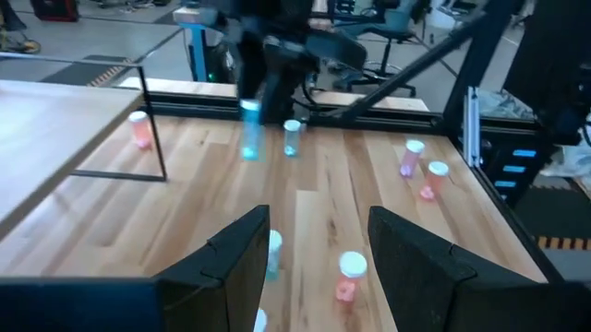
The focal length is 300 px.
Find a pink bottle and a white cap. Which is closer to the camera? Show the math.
Pink bottle: pixel (416, 147), depth ~ 47.9 cm
White cap: pixel (352, 262), depth ~ 29.6 cm
Comparison: 29.6 < 47.9
Closer to the camera: white cap
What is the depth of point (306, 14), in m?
0.307
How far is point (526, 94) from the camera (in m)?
2.551
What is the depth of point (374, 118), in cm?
63.0
